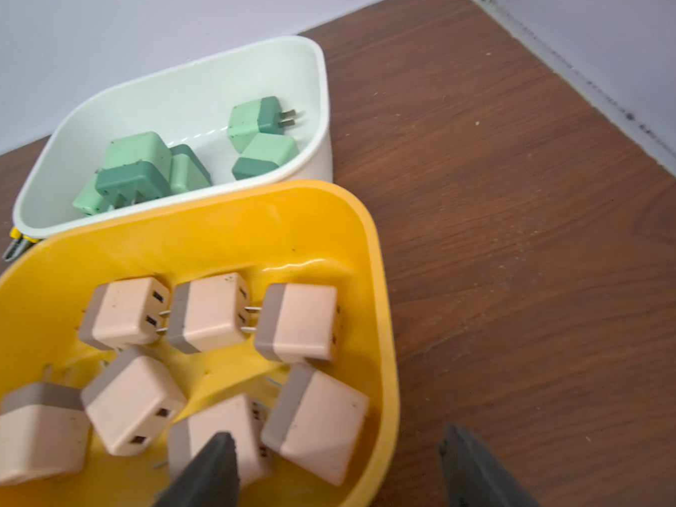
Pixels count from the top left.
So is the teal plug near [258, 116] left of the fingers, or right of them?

Confirmed: left.

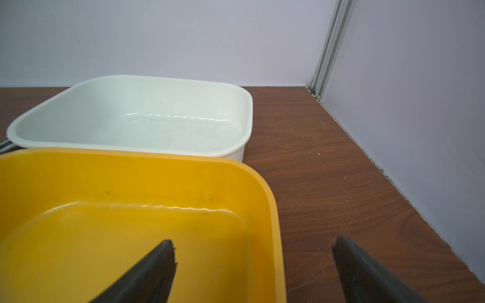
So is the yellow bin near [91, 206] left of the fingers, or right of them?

Confirmed: left.

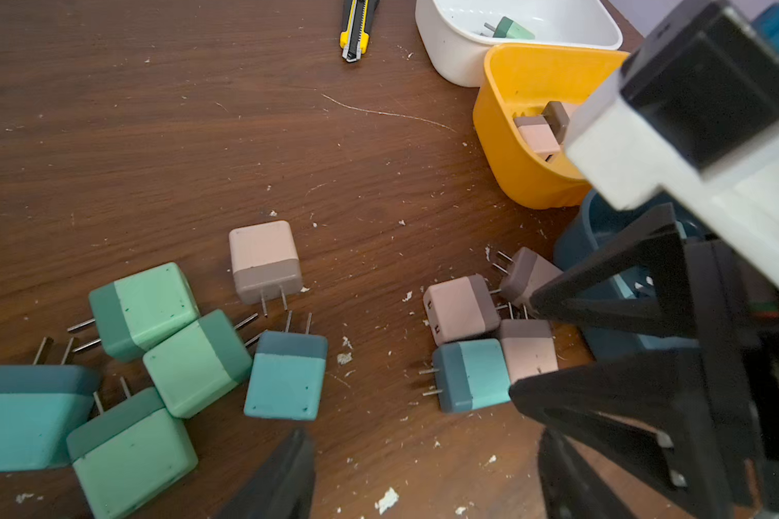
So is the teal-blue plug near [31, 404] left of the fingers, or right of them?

Confirmed: left.

